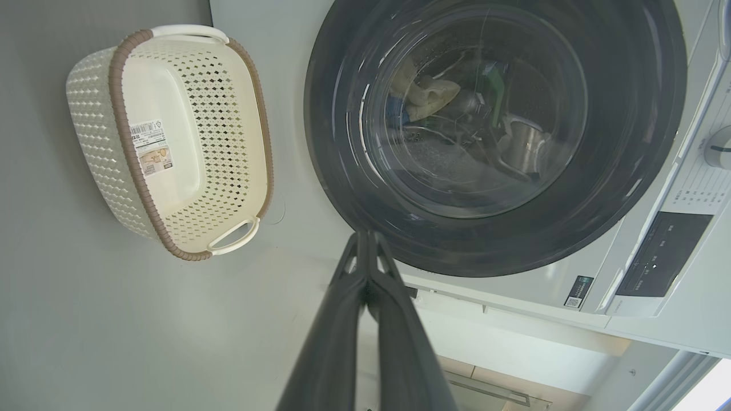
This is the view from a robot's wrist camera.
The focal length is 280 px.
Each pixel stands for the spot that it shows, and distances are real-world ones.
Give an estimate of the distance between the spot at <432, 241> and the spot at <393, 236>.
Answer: Straight line: 2.5 inches.
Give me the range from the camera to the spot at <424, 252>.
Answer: It's about 18.2 inches away.
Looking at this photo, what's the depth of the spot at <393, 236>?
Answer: The depth is 18.6 inches.
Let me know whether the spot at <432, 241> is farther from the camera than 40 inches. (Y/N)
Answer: N.
